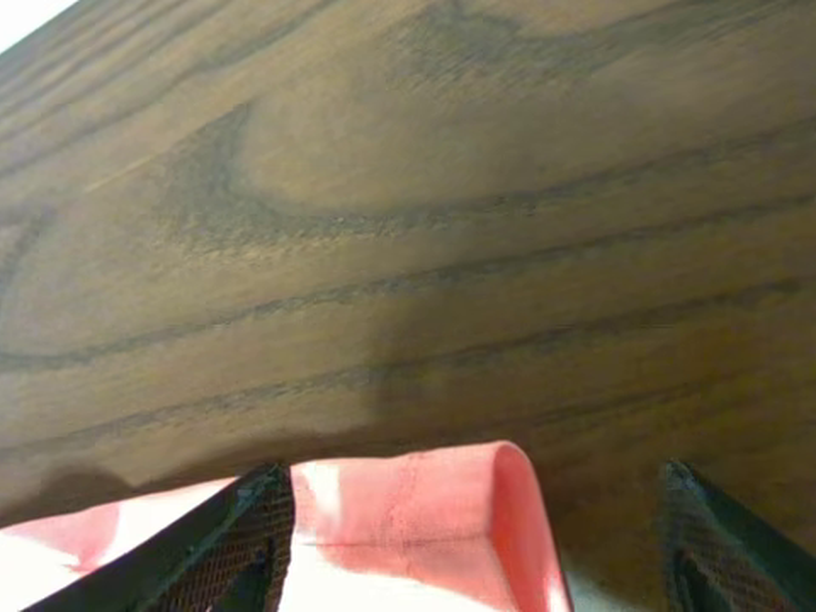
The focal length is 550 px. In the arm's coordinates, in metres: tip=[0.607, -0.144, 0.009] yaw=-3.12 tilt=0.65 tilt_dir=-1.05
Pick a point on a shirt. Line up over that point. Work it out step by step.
Shirt: pixel (429, 509)
Where the gripper would land: (477, 503)
Offset right in the image: about -0.009 m
Offset up in the image: about -0.002 m
Image right, in the arm's axes = (cos(yaw), sin(yaw)) = (cos(-3.12), sin(-3.12)) = (-1.000, -0.022)
Image up, in the arm's axes = (-sin(yaw), cos(yaw)) = (0.022, -1.000)
Move = offset right * image right + offset up * image up = -0.009 * (-1.000, -0.022) + (-0.002) * (0.022, -1.000) = (0.009, 0.002) m
Target = tip + move = (0.607, -0.144) + (0.009, 0.002) = (0.616, -0.142) m
Distance to move = sqrt(0.009^2 + 0.002^2) = 0.009 m
Lined up to begin with (within 0.02 m)? 0.009 < 0.02, so yes
